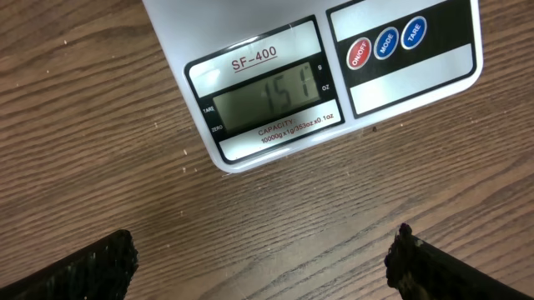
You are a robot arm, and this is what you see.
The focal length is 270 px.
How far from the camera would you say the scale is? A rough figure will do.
The distance between the lens and the scale is 135 mm.
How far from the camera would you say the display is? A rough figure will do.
The distance between the lens and the display is 138 mm.
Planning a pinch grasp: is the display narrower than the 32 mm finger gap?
yes
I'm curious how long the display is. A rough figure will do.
At its longest, the display measures roughly 51 mm.
